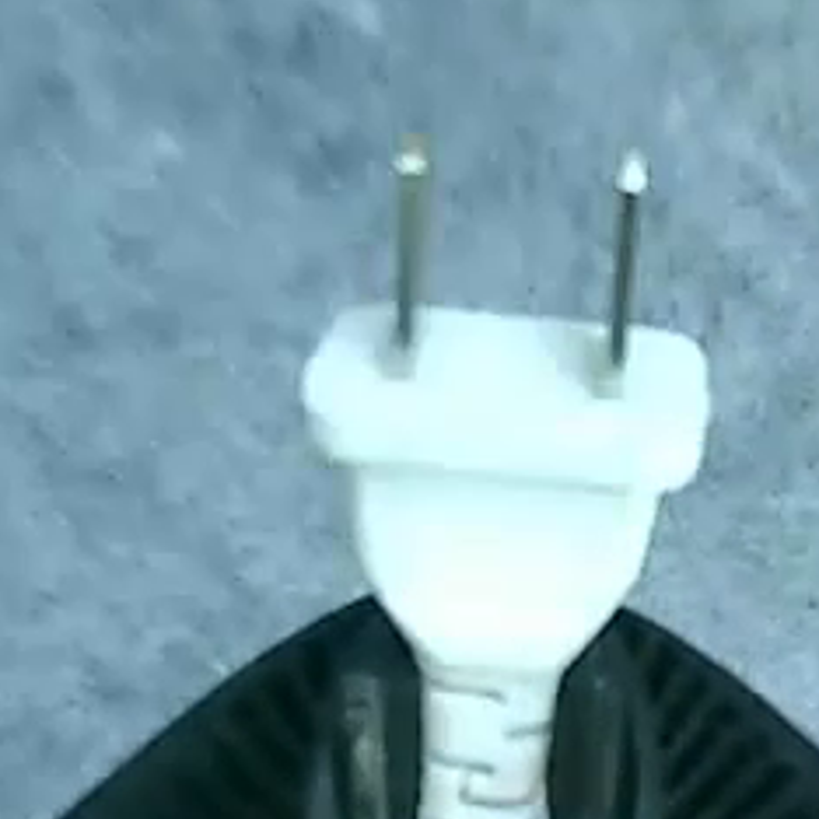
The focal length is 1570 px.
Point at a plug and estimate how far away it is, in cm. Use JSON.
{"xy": [498, 435], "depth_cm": 11.2}
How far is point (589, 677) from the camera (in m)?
0.119
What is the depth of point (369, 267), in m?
0.202
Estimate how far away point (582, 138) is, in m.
0.195
